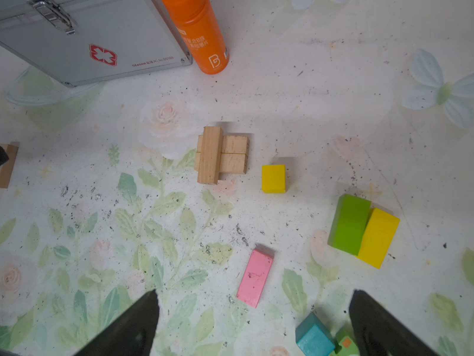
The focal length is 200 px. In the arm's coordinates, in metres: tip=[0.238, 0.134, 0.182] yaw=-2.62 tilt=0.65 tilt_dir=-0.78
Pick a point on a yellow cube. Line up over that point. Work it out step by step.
Yellow cube: pixel (272, 172)
Spot straight below the gripper: (278, 250)
Error right in the image ~ -0.003 m
Error up in the image ~ 0.093 m
Image right, in the arm's axes = (cos(yaw), sin(yaw)) = (cos(-2.62), sin(-2.62)) = (-0.867, -0.498)
Image up, in the arm's axes = (-sin(yaw), cos(yaw)) = (0.498, -0.867)
Move = error right * image right + error up * image up = -0.003 * (-0.867, -0.498) + 0.093 * (0.498, -0.867) = (0.049, -0.079) m
Target = tip + move = (0.238, 0.134) + (0.049, -0.079) = (0.287, 0.055) m
Distance to move = sqrt(0.049**2 + (-0.079)**2) = 0.093 m
Lined up before moving (within 0.02 m)? 0.093 >= 0.02, so no
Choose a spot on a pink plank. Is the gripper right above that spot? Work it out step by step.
Pink plank: pixel (259, 266)
Spot straight below the gripper: (278, 250)
Error right in the image ~ -0.024 m
Error up in the image ~ -0.016 m
Image right, in the arm's axes = (cos(yaw), sin(yaw)) = (cos(-2.62), sin(-2.62)) = (-0.867, -0.498)
Image up, in the arm's axes = (-sin(yaw), cos(yaw)) = (0.498, -0.867)
Move = error right * image right + error up * image up = -0.024 * (-0.867, -0.498) + (-0.016) * (0.498, -0.867) = (0.013, 0.026) m
Target = tip + move = (0.238, 0.134) + (0.013, 0.026) = (0.251, 0.160) m
Distance to move = sqrt(0.013**2 + 0.026**2) = 0.029 m
Lined up (within 0.02 m)? 0.029 >= 0.02, so no
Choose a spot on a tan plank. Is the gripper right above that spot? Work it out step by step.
Tan plank: pixel (211, 145)
Spot straight below the gripper: (278, 250)
Error right in the image ~ -0.086 m
Error up in the image ~ 0.133 m
Image right, in the arm's axes = (cos(yaw), sin(yaw)) = (cos(-2.62), sin(-2.62)) = (-0.867, -0.498)
Image up, in the arm's axes = (-sin(yaw), cos(yaw)) = (0.498, -0.867)
Move = error right * image right + error up * image up = -0.086 * (-0.867, -0.498) + 0.133 * (0.498, -0.867) = (0.141, -0.072) m
Target = tip + move = (0.238, 0.134) + (0.141, -0.072) = (0.379, 0.062) m
Distance to move = sqrt(0.141**2 + (-0.072)**2) = 0.158 m
Lined up (within 0.02 m)? 0.158 >= 0.02, so no
